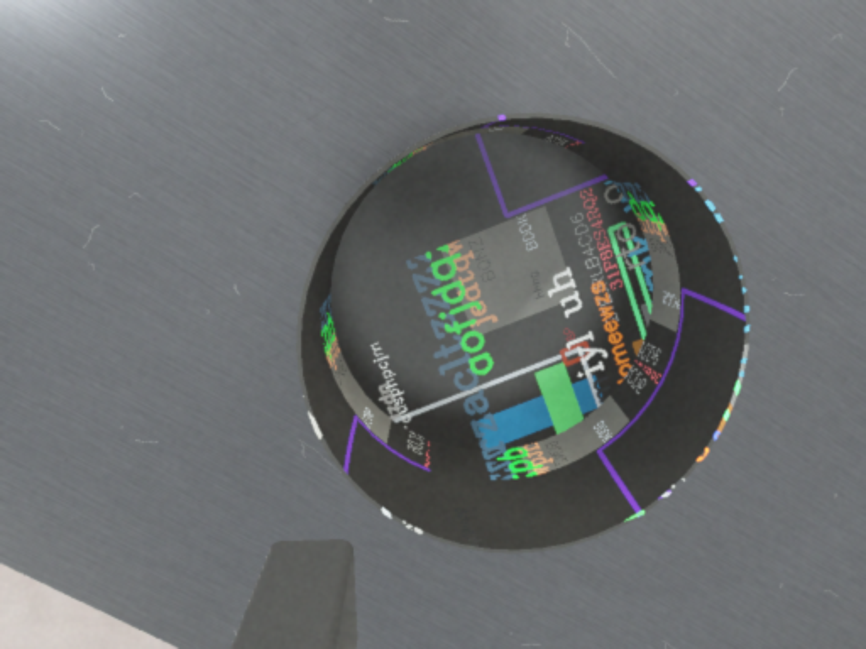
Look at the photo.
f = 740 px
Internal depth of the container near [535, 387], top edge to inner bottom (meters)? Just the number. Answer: 0.07
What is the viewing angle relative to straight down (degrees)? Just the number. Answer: 15
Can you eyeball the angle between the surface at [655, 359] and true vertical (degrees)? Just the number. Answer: 5
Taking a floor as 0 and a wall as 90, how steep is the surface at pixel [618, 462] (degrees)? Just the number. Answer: 87
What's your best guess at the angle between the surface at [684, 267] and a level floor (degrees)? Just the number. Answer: 86
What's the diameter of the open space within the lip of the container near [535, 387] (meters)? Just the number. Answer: 0.14
